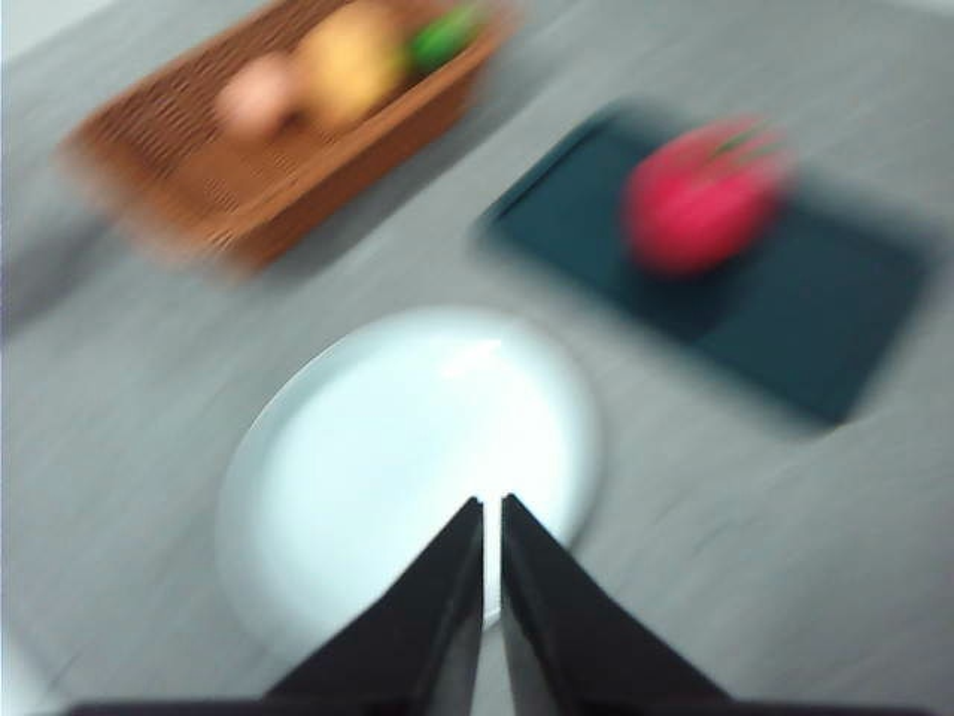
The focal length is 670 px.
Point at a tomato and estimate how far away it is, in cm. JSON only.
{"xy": [704, 197], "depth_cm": 38.3}
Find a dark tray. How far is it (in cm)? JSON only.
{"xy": [802, 316], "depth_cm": 40.7}
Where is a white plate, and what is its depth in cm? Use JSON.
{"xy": [436, 409], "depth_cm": 39.5}
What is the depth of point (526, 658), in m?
0.093
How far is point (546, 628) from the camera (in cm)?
7.8
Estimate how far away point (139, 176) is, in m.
0.517
